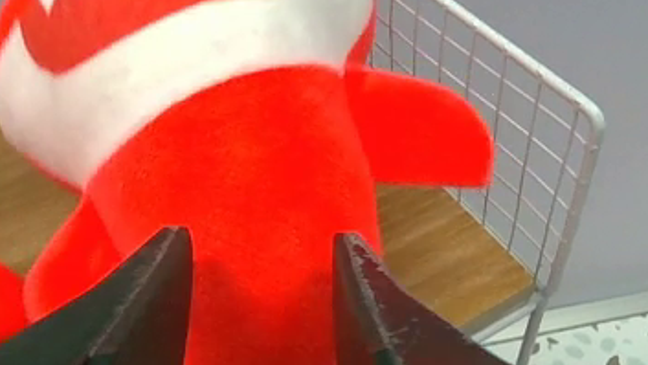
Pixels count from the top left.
<question>how far left-right is the red shark at (197, 50) relative to the hand
(Unit: centimetres)</question>
<answer>left by 1.6</answer>
<question>Give me the depth of the red shark at (197, 50). (Unit: centimetres) Number only.</question>
<answer>16.8</answer>
